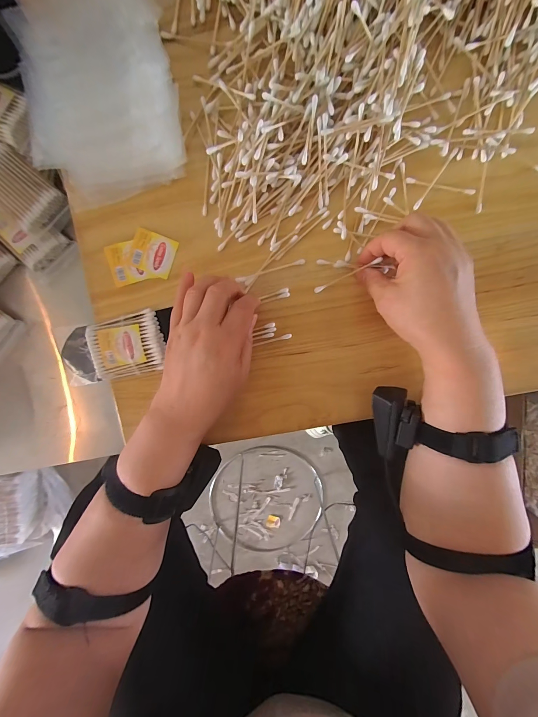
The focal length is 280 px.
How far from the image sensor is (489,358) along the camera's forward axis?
23.2 cm

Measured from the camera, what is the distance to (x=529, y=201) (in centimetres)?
29.2

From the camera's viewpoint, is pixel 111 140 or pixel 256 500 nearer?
pixel 111 140

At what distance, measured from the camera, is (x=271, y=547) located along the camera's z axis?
34.55 inches

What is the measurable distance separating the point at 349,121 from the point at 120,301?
0.916ft

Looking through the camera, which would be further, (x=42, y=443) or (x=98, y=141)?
(x=42, y=443)

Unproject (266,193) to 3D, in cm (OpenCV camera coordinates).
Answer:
(-0.2, -16.1, 27.6)

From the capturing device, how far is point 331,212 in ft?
0.940

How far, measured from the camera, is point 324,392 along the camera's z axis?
31.1 centimetres

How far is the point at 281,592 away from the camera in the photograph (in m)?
0.432

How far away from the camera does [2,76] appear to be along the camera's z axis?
296mm

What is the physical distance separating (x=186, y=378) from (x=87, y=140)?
23.6 centimetres

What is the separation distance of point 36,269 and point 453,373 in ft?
1.480

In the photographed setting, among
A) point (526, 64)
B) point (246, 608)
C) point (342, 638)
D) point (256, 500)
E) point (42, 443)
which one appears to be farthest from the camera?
point (256, 500)

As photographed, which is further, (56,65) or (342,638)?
(342,638)

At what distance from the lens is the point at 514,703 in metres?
0.174

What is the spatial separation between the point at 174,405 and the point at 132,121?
25.8 centimetres

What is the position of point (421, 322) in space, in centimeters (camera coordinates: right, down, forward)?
(12.5, -3.0, 23.1)

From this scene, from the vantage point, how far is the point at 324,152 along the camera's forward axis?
10.36 inches

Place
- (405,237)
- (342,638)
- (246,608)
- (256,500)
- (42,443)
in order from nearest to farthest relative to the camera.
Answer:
(405,237) < (342,638) < (246,608) < (42,443) < (256,500)

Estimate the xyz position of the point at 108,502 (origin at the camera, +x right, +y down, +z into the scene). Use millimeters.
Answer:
(-140, 126, 246)

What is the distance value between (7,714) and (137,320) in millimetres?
291

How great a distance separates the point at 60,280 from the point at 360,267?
357 mm
